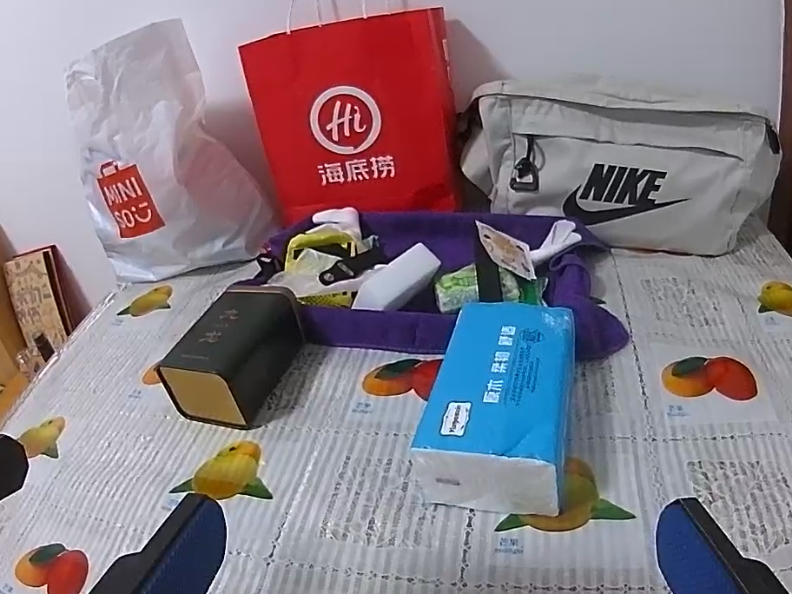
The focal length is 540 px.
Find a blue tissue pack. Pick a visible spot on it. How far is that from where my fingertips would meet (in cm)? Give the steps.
Where the fingertips would meet: at (446, 497), depth ≈ 12.9 cm
Blue tissue pack: at (491, 434), depth ≈ 30.9 cm
Forward = object depth − fingertip depth = 30.9 − 12.9 = 18.0 cm
Right of the fingertips ≈ 2.8 cm
Down from the fingertips ≈ 1.3 cm
Total distance = √(forward² + right² + down²) = √(18.0² + 2.8² + 1.3²) = 18.3 cm
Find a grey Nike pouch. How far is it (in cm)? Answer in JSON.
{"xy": [650, 168], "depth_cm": 51.9}
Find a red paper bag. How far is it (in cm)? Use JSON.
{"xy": [351, 101], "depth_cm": 55.9}
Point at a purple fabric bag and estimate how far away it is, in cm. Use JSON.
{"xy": [419, 328], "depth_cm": 45.6}
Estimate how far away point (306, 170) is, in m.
0.62
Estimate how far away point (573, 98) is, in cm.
51.5
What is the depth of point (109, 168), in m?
0.52
